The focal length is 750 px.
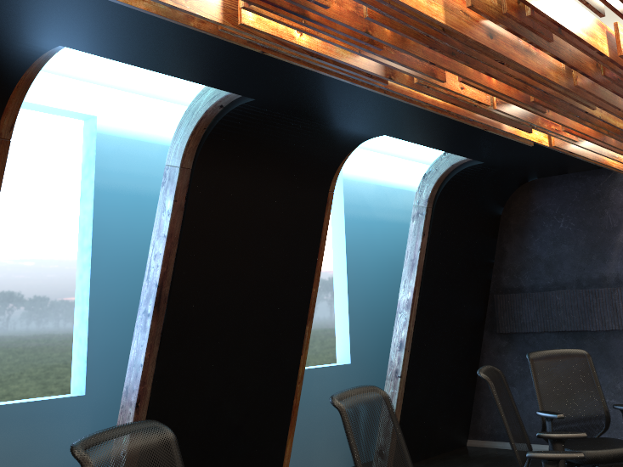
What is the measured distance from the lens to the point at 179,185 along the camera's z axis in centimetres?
545

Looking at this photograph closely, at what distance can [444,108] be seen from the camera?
5.10 m

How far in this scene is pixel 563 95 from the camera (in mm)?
4829

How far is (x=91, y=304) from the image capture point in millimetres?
6164

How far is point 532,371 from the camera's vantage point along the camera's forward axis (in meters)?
5.91

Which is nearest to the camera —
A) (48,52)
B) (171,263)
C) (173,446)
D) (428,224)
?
(173,446)

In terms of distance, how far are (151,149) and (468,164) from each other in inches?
127

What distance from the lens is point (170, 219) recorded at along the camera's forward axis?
17.9 feet

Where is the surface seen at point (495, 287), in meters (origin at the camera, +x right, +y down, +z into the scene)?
(2.23, 0.64, 9.14)

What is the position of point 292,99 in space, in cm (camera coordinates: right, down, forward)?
(-13, -93, 514)

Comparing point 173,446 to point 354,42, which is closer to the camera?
point 173,446

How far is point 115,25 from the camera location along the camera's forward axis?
3746mm

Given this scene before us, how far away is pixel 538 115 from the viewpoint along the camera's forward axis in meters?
5.31

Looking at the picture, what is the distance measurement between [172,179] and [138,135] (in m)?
1.36

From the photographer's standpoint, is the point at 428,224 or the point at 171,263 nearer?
the point at 171,263

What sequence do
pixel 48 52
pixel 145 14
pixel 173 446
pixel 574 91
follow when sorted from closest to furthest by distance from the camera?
pixel 173 446 → pixel 145 14 → pixel 48 52 → pixel 574 91

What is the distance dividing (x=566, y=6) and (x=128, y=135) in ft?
13.5

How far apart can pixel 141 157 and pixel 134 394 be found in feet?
6.93

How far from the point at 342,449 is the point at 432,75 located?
202 inches

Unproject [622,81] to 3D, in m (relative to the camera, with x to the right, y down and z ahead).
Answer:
(2.00, -0.97, 4.63)

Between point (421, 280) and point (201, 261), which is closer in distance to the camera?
point (201, 261)

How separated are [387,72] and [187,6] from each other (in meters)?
1.48

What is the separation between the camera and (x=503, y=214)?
9104 millimetres
